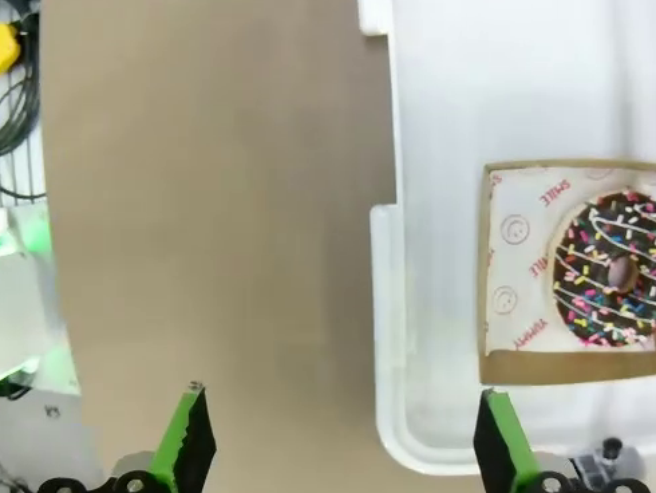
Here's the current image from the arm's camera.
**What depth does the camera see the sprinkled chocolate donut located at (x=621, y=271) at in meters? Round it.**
0.25 m

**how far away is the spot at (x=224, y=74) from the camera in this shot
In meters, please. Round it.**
0.30 m

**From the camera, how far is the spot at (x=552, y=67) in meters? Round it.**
0.26 m

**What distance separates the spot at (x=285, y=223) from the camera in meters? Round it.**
0.31 m

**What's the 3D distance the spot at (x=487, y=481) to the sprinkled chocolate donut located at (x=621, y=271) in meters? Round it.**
0.19 m

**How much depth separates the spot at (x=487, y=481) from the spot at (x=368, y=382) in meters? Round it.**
0.20 m

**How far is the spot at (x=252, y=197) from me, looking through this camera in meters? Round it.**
0.31 m

